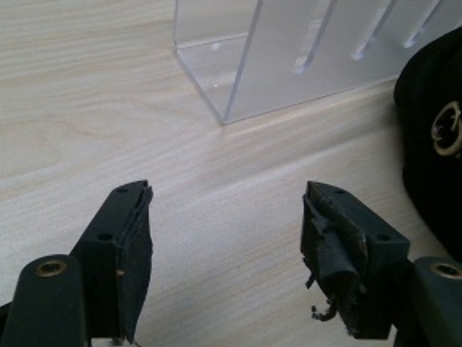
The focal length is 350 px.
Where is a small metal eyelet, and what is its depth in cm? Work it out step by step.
Position in the image: (448, 127)
Edges: (447, 103), (447, 155)
Size in the image = 155 − 103 = 52 px
True size ≈ 2.5 cm
Distance from the camera = focal length × true size ÷ size in the image = 350 × 2.5 ÷ 52 = 16.8 cm
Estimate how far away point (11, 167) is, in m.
0.153
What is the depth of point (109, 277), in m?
0.072
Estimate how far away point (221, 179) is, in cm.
16.6
